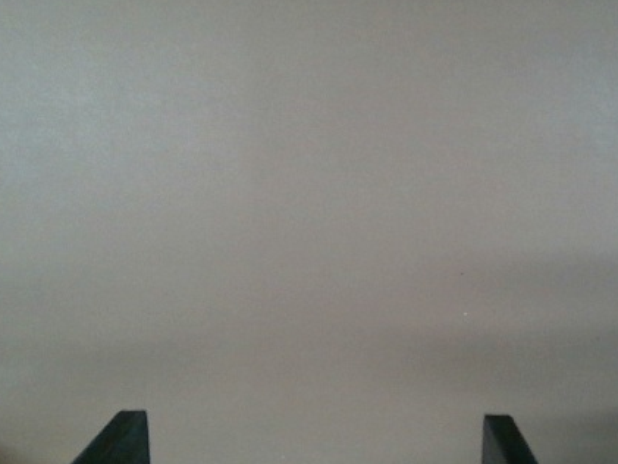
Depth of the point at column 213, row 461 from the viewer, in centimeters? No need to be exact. It's about 50 centimeters away.
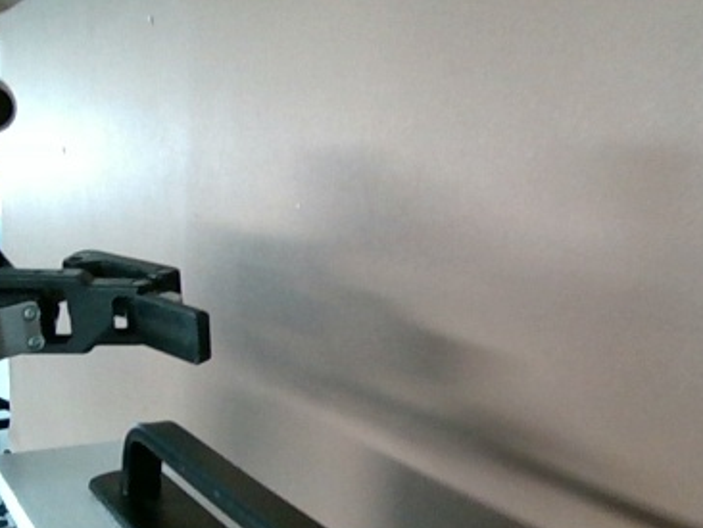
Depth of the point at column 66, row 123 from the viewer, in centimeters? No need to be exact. It's about 92 centimeters away.
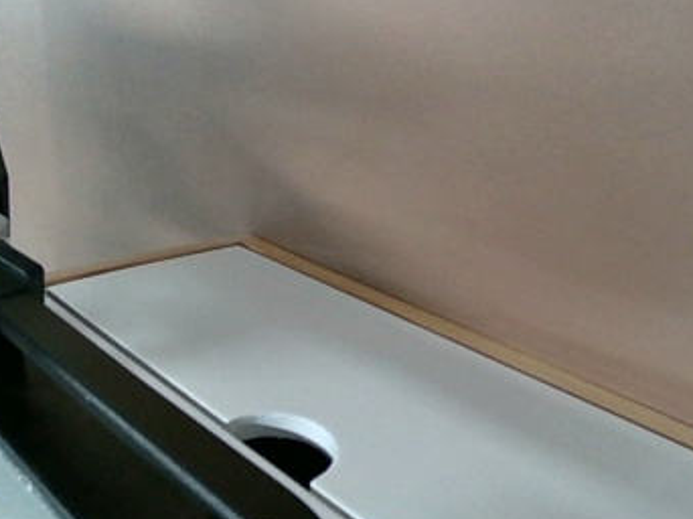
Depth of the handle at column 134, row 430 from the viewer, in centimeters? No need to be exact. It's about 17 centimeters away.
